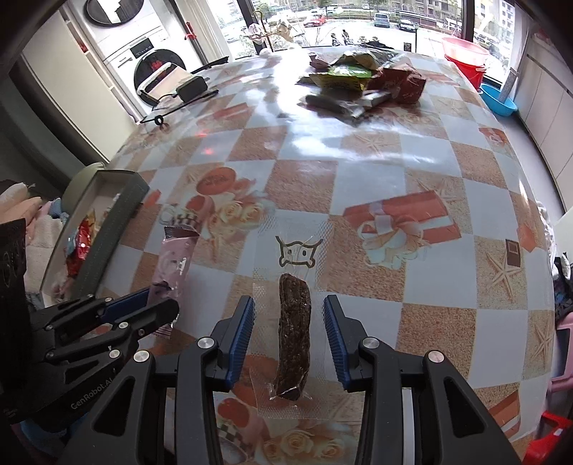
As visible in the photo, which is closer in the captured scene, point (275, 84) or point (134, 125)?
point (275, 84)

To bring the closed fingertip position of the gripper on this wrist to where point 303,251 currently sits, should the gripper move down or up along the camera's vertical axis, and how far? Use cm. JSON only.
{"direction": "up", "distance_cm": 3.2}

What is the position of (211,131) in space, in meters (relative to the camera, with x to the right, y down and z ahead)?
(-0.114, -0.166, 0.280)

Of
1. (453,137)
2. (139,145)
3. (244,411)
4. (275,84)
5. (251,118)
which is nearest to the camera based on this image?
(244,411)

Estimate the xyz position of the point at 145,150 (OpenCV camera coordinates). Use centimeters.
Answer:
(-26.8, -17.7, 32.4)

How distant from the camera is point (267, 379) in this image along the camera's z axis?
134mm

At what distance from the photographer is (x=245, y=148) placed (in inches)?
9.46

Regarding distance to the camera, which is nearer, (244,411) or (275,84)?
(244,411)

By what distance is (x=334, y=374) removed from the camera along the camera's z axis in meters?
0.13

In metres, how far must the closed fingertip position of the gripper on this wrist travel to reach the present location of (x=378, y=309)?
0.06

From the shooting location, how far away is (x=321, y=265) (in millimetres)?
162

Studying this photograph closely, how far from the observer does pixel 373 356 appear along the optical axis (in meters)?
0.07

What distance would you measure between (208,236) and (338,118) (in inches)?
7.86

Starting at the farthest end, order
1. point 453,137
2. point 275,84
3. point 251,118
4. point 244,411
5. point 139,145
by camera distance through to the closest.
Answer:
point 139,145 > point 275,84 > point 251,118 > point 453,137 > point 244,411

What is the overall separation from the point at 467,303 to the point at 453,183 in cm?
11.3

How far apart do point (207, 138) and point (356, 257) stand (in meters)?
0.26

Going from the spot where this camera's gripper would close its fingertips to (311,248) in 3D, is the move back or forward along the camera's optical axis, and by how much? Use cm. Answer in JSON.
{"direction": "forward", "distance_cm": 4.0}

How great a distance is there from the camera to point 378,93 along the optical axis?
0.22 meters

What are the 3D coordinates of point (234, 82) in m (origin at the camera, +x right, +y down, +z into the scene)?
(-0.115, -0.341, 0.361)

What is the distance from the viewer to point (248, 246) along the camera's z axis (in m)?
0.18

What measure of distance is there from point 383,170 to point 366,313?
13.0 centimetres

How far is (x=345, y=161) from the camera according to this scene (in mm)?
199

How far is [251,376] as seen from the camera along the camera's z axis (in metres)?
0.14

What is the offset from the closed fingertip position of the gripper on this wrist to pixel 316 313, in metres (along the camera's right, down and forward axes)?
(0.018, 0.012, 0.019)

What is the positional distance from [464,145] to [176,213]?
0.34 metres

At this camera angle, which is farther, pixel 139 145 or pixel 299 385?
pixel 139 145

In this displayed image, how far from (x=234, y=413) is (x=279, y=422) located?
1.38 inches
